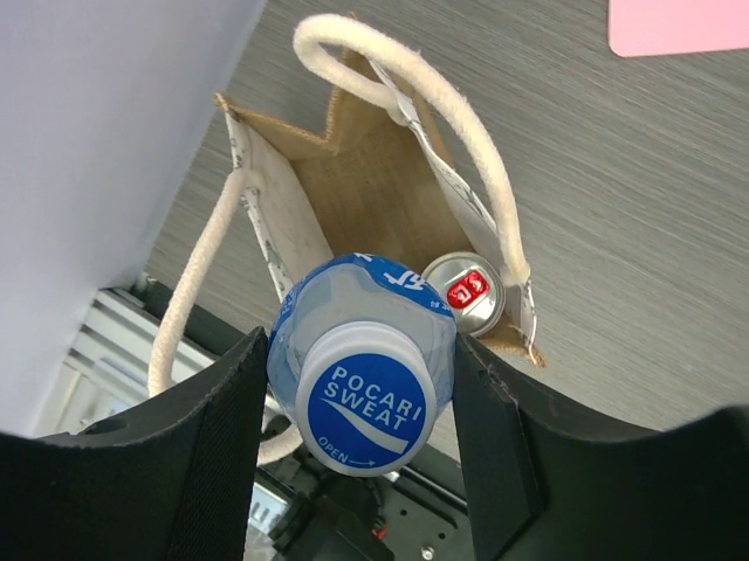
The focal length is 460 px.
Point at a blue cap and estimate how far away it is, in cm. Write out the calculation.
Pixel: (363, 403)
Endpoints: (336, 328), (389, 471)
Apparent span = √((389 − 336)² + (471 − 328)²) = 153 px
True span ≈ 3.9 cm
Distance from the camera = focal length × true span / apparent span = 460 × 3.9 / 153 = 11.7 cm
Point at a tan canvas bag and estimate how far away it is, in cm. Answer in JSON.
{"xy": [351, 193], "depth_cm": 40.2}
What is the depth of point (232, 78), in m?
0.417
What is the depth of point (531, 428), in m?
0.074
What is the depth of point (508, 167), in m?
0.385
